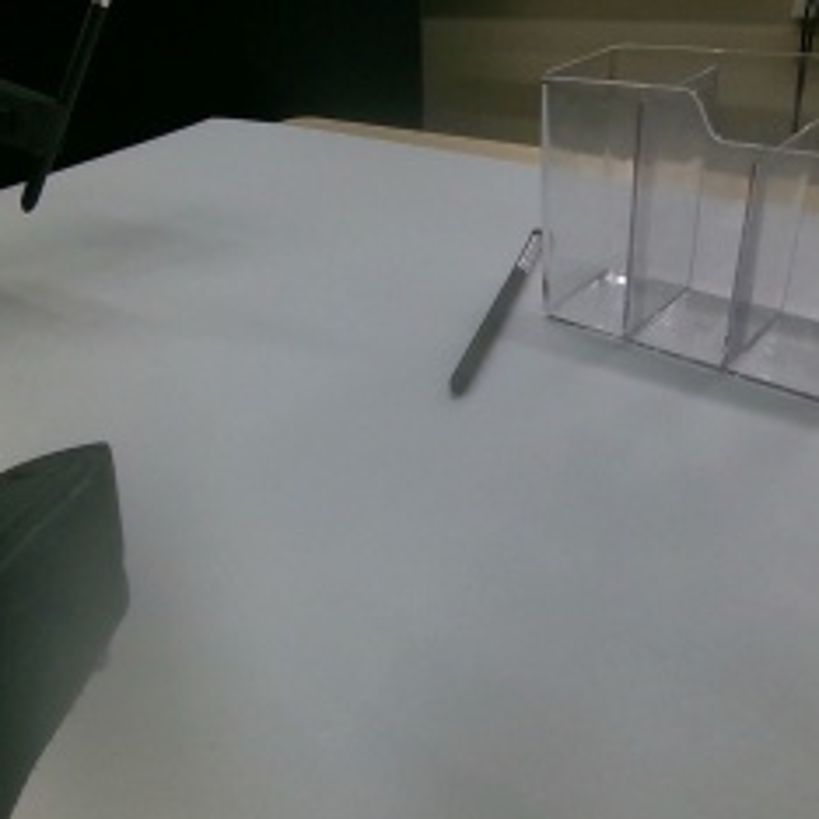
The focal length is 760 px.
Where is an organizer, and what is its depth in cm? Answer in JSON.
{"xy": [747, 166], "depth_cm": 24.3}
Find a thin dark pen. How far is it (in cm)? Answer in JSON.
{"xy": [474, 348], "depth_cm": 31.4}
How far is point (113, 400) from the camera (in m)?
0.312
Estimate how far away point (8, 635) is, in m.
0.067
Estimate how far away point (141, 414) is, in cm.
30.2
